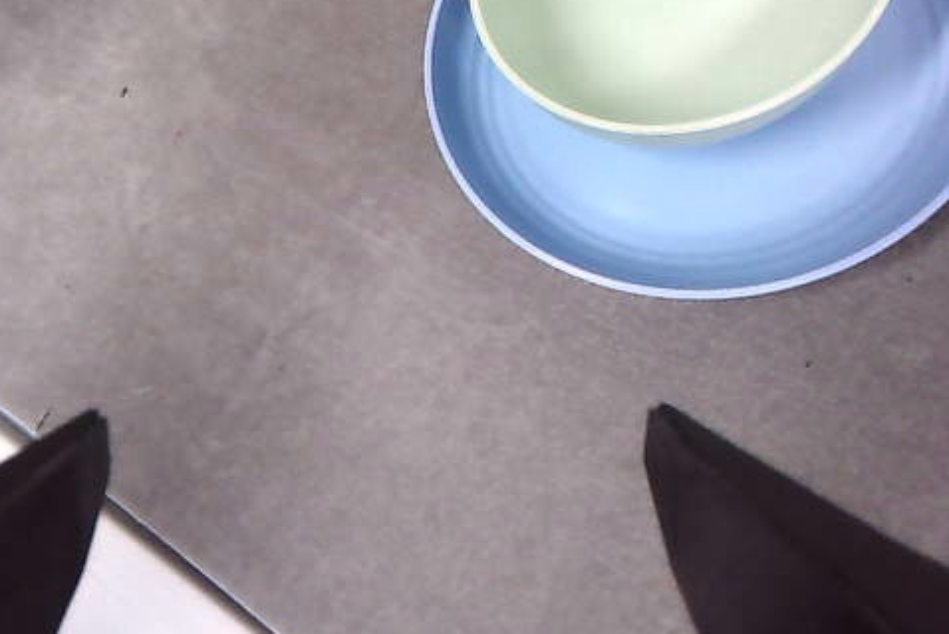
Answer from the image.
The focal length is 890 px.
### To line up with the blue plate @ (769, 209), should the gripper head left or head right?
Right

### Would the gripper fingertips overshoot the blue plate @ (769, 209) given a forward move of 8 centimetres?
No

